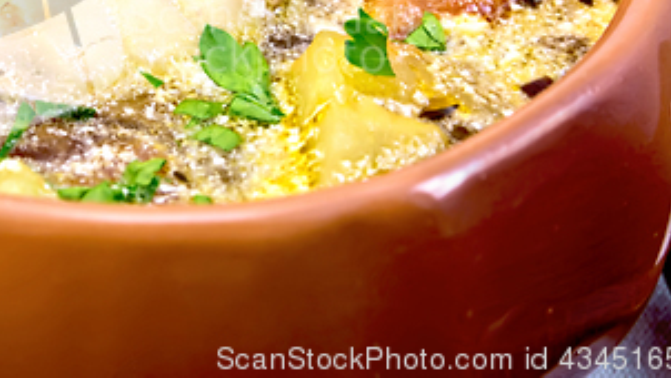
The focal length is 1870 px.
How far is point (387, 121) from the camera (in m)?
0.24
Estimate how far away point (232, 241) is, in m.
0.22
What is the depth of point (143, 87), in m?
0.26
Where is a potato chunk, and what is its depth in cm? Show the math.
Position in the image: (354, 81)
Edge pixels: (287, 76), (432, 78)
Size in the image = √((432 − 287)² + (78 − 76)²) = 145 px
Physical size ≈ 2.0 cm
Depth = focal length × physical size ÷ size in the image = 1870 × 2.0 ÷ 145 = 25.8 cm
